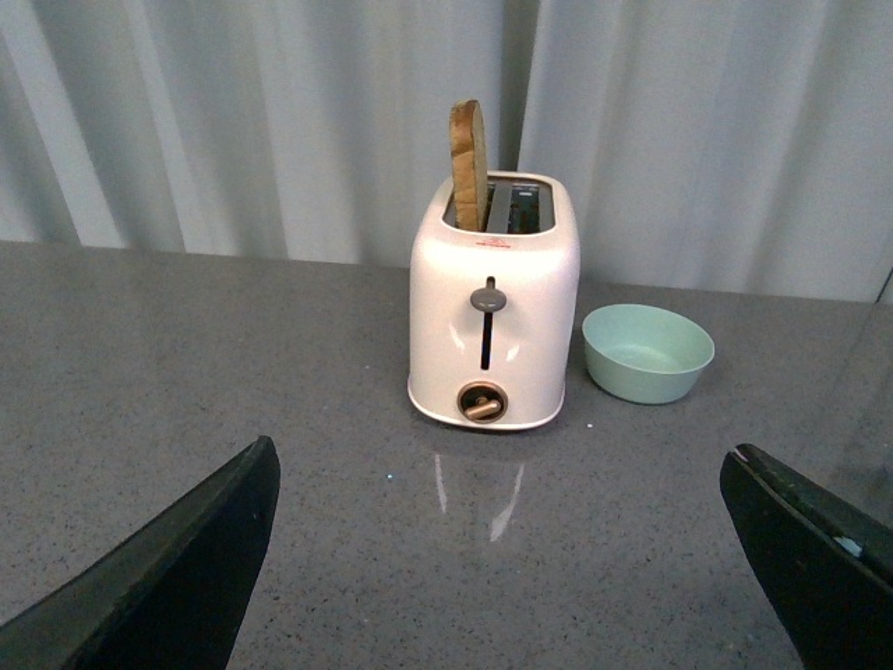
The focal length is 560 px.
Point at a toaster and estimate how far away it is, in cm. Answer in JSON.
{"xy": [494, 289], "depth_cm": 37.4}
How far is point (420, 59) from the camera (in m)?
0.59
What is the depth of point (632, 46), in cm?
56.4
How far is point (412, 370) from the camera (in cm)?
45.3
